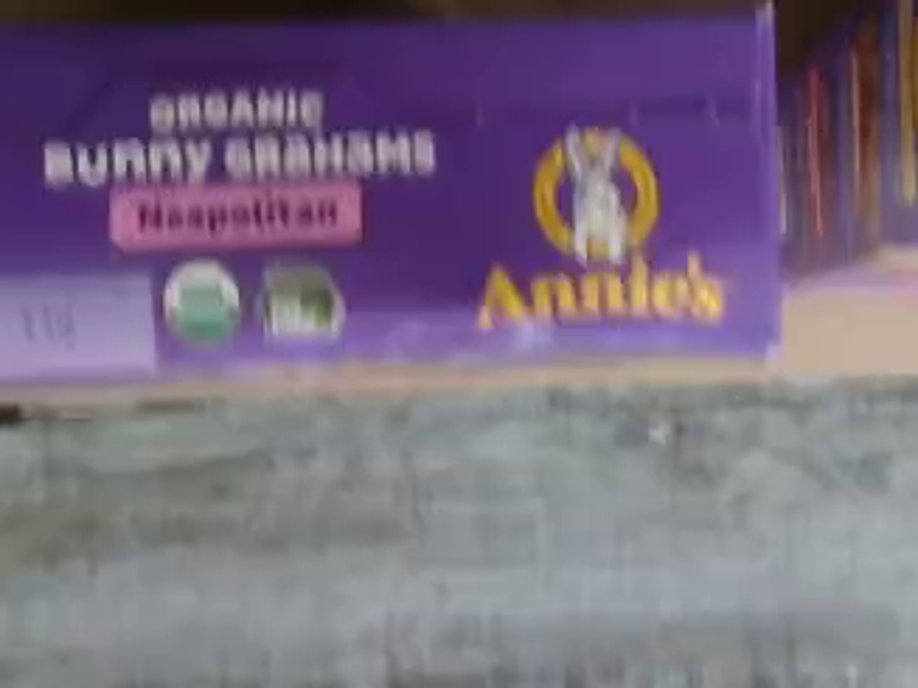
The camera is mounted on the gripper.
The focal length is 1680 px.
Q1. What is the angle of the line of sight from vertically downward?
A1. 4 deg

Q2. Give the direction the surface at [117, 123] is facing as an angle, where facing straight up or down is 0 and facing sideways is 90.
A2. 1 deg

